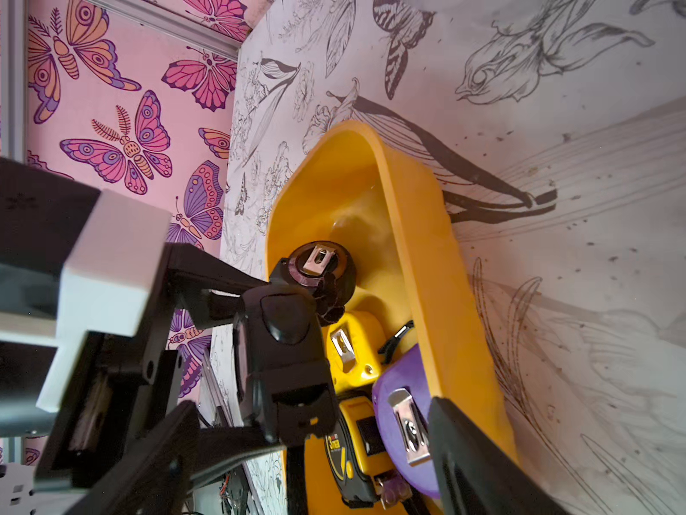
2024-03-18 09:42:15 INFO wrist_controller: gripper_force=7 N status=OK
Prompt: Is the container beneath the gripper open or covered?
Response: It is open.

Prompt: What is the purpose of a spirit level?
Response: A spirit level is used to check whether a surface is horizontal or vertical.

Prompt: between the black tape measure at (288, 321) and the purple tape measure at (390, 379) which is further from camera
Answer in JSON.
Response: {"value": "purple tape measure"}

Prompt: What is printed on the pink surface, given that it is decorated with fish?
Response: Butterflies and moths, not fish.

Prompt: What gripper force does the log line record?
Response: The log line records a gripper force of 7 N.

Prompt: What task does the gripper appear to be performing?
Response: Handling tape measures at a bin.

